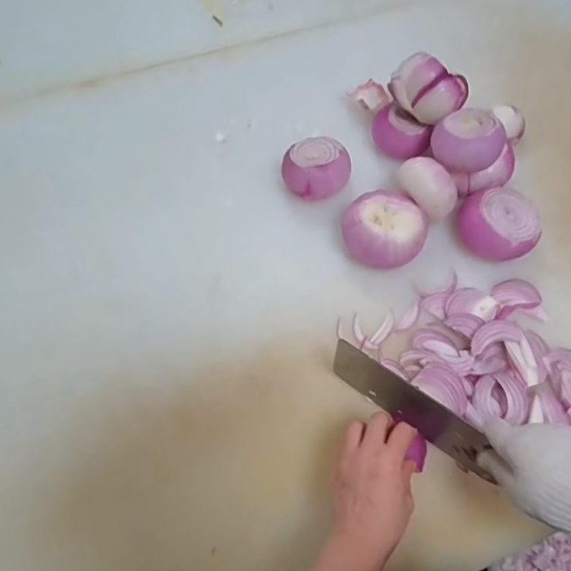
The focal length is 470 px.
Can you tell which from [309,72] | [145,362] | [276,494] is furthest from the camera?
[309,72]

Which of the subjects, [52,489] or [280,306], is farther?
[280,306]

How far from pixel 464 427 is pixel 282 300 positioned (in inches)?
10.20

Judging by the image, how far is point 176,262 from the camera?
2.010 ft

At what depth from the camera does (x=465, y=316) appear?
528 millimetres

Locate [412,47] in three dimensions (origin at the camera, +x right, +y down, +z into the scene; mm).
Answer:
(197, -365, 734)

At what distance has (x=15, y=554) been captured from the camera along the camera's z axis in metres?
0.45

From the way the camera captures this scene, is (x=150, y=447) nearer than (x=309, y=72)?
Yes

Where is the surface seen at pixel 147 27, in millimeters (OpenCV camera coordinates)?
(-222, -419, 819)

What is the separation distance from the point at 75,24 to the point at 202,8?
208 mm

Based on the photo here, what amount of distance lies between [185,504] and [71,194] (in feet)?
1.42

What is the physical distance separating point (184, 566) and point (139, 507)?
73mm

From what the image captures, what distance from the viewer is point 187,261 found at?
2.012 ft

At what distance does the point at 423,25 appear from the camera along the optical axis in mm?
748

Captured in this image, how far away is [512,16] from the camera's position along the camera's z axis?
2.438 ft

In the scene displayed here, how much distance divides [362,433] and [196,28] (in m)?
0.70

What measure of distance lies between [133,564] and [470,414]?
1.212 feet

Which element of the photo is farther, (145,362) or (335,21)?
(335,21)

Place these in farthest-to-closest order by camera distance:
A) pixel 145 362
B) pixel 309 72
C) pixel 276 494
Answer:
pixel 309 72 → pixel 145 362 → pixel 276 494

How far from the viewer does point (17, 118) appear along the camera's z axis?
72.3cm

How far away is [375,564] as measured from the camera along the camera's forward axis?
352 mm

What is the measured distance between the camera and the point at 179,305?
58.5 cm

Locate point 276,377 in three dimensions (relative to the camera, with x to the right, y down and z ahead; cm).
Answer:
(-1.0, 10.5, 53.1)
